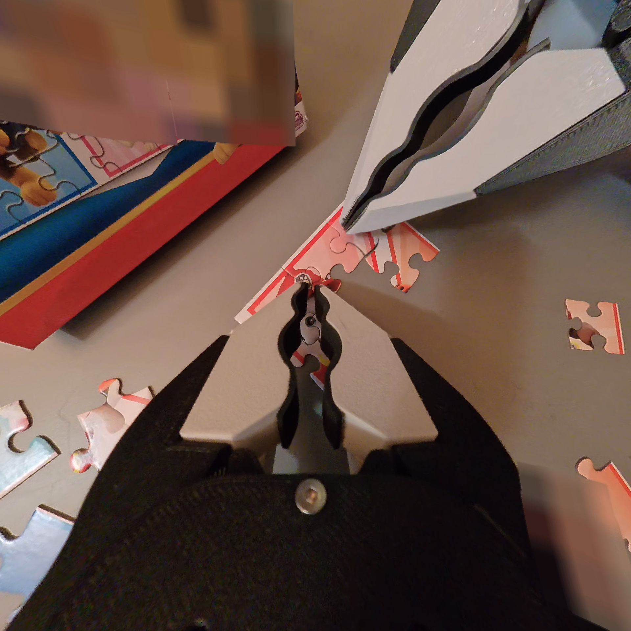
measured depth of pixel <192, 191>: 127 mm
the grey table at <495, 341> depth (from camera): 164 mm
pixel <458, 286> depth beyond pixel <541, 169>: 79 mm
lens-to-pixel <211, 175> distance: 129 mm
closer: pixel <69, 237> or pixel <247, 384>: pixel <247, 384>
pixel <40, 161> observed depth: 86 mm
